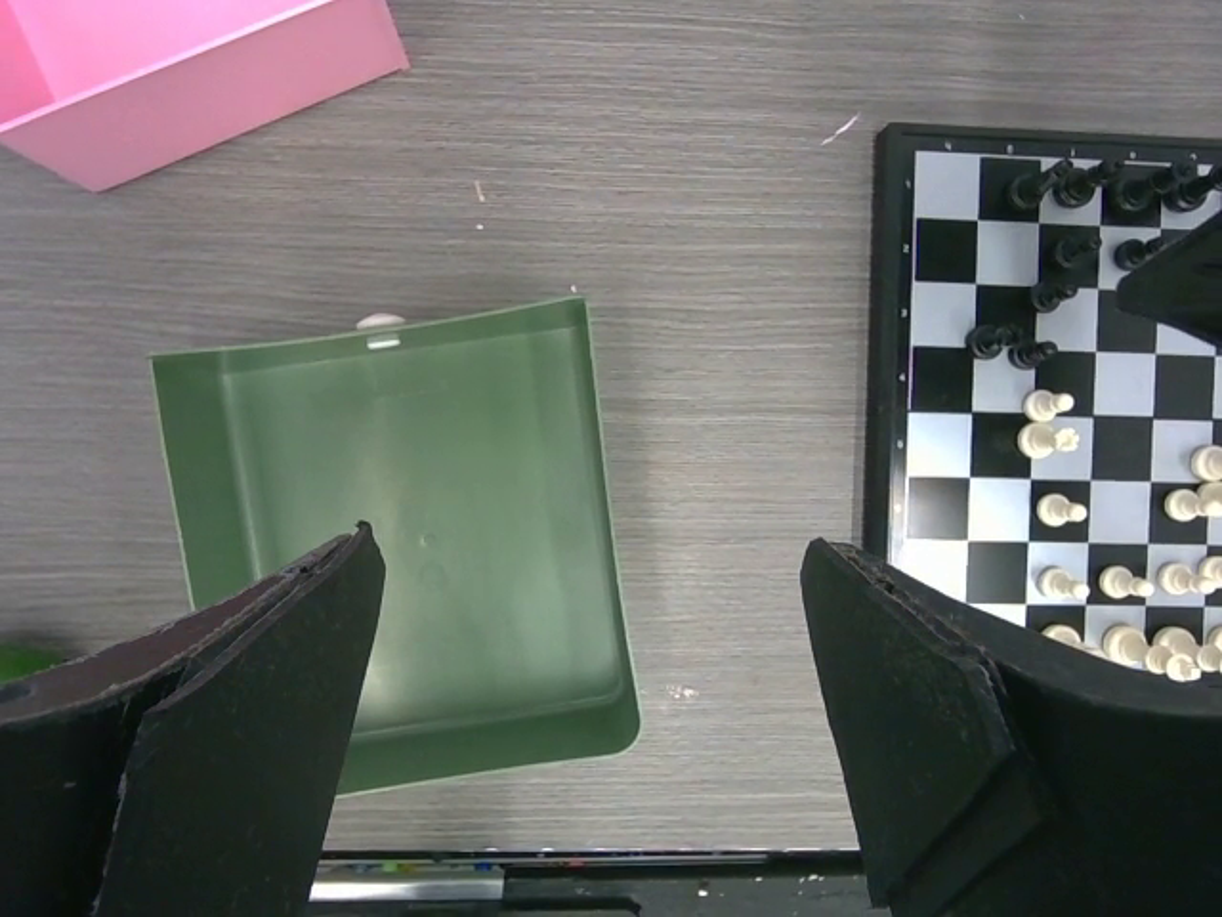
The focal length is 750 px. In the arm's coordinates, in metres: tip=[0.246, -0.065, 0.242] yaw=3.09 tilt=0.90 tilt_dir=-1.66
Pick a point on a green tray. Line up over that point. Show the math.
Green tray: pixel (451, 434)
Going straight down, the gripper lands at: (578, 508)
Gap right in the image ≈ -0.063 m
Gap up in the image ≈ 0.037 m
Image right, in the arm's axes = (cos(yaw), sin(yaw)) = (cos(3.09), sin(3.09)) = (-0.999, 0.052)
Image up, in the arm's axes = (-sin(yaw), cos(yaw)) = (-0.052, -0.999)
Move = gap right · image right + gap up · image up = -0.063 · (-0.999, 0.052) + 0.037 · (-0.052, -0.999) = (0.061, -0.040) m
Goal = tip + move = (0.246, -0.065) + (0.061, -0.040) = (0.307, -0.105) m
Distance to move = √(0.061² + (-0.040)²) = 0.073 m
Lined up before the move (within 0.02 m)? 0.073 ≥ 0.02, so no
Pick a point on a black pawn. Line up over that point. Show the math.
Black pawn: pixel (1028, 190)
Going straight down, the gripper lands at: (578, 508)
Gap right in the image ≈ 0.217 m
Gap up in the image ≈ 0.156 m
Image right, in the arm's axes = (cos(yaw), sin(yaw)) = (cos(3.09), sin(3.09)) = (-0.999, 0.052)
Image up, in the arm's axes = (-sin(yaw), cos(yaw)) = (-0.052, -0.999)
Move = gap right · image right + gap up · image up = 0.217 · (-0.999, 0.052) + 0.156 · (-0.052, -0.999) = (-0.225, -0.145) m
Goal = tip + move = (0.246, -0.065) + (-0.225, -0.145) = (0.021, -0.210) m
Distance to move = √((-0.225)² + (-0.145)²) = 0.268 m
Lined up before the move (within 0.02 m)? 0.268 ≥ 0.02, so no
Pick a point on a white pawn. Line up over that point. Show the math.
White pawn: pixel (1041, 405)
Going straight down, the gripper lands at: (578, 508)
Gap right in the image ≈ 0.226 m
Gap up in the image ≈ 0.052 m
Image right, in the arm's axes = (cos(yaw), sin(yaw)) = (cos(3.09), sin(3.09)) = (-0.999, 0.052)
Image up, in the arm's axes = (-sin(yaw), cos(yaw)) = (-0.052, -0.999)
Move = gap right · image right + gap up · image up = 0.226 · (-0.999, 0.052) + 0.052 · (-0.052, -0.999) = (-0.228, -0.040) m
Goal = tip + move = (0.246, -0.065) + (-0.228, -0.040) = (0.018, -0.105) m
Distance to move = √((-0.228)² + (-0.040)²) = 0.231 m
Lined up before the move (within 0.02 m)? 0.231 ≥ 0.02, so no
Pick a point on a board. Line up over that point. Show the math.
Board: pixel (951, 488)
Going straight down, the gripper lands at: (578, 508)
Gap right in the image ≈ 0.185 m
Gap up in the image ≈ 0.012 m
Image right, in the arm's axes = (cos(yaw), sin(yaw)) = (cos(3.09), sin(3.09)) = (-0.999, 0.052)
Image up, in the arm's axes = (-sin(yaw), cos(yaw)) = (-0.052, -0.999)
Move = gap right · image right + gap up · image up = 0.185 · (-0.999, 0.052) + 0.012 · (-0.052, -0.999) = (-0.185, -0.002) m
Goal = tip + move = (0.246, -0.065) + (-0.185, -0.002) = (0.061, -0.067) m
Distance to move = √((-0.185)² + (-0.002)²) = 0.185 m
Lined up before the move (within 0.02 m)? 0.185 ≥ 0.02, so no
